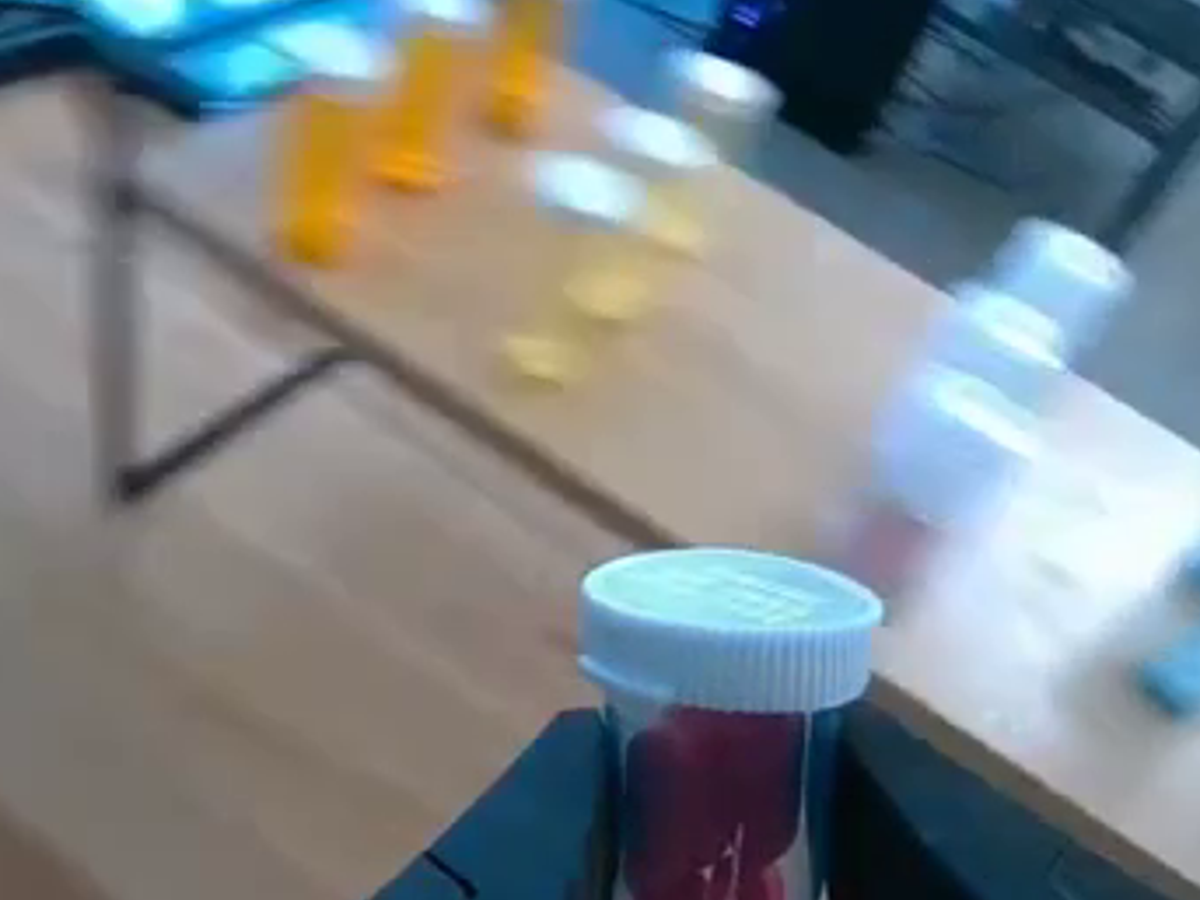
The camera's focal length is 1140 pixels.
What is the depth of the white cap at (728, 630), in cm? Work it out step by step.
Real span: about 2.4 cm
Edges: (583, 618), (868, 642)
Span in the image = sqrt((868 - 583)^2 + (642 - 618)^2) = 286 px
Distance from the camera = focal length * real span / span in the image = 1140 * 2.4 / 286 = 9.6 cm
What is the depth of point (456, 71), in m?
0.343
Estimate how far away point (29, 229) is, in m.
0.516
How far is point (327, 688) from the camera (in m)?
0.412
